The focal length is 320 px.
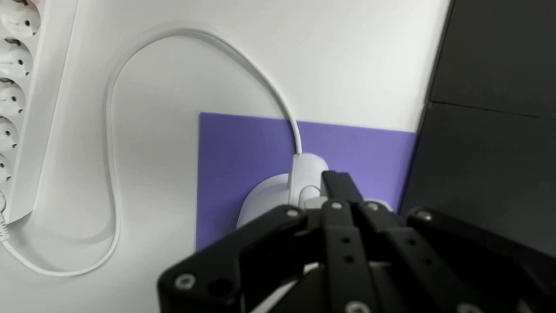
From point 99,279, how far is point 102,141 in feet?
0.641

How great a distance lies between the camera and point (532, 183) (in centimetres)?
36.9

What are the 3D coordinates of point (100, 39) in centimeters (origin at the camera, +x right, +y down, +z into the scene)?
(-19.7, -13.2, 35.3)

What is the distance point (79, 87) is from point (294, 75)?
24.8 centimetres

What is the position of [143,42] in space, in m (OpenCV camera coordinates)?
(-0.149, -0.128, 0.352)

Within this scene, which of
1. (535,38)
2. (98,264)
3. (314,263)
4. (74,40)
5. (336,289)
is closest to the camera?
(336,289)

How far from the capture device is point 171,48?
0.352m

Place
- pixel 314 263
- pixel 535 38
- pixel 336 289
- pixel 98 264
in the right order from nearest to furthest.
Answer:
pixel 336 289
pixel 314 263
pixel 535 38
pixel 98 264

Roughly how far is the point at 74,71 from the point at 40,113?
60 millimetres

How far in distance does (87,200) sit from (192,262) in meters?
0.381

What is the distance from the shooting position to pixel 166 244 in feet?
1.367

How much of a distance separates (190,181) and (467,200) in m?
0.334

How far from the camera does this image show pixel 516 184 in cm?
37.0

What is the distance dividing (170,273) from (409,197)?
347 millimetres

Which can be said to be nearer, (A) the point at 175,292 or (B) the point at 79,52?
(A) the point at 175,292

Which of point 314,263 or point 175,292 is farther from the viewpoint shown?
point 314,263

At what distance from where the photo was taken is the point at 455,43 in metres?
0.335

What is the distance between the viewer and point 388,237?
3.95 inches

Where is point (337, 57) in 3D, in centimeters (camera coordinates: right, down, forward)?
(6.3, -11.0, 34.6)

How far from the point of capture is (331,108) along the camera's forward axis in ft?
1.184

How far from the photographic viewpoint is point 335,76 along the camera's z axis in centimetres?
35.2

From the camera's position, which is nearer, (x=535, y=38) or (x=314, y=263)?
(x=314, y=263)

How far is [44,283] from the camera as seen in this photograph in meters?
0.441
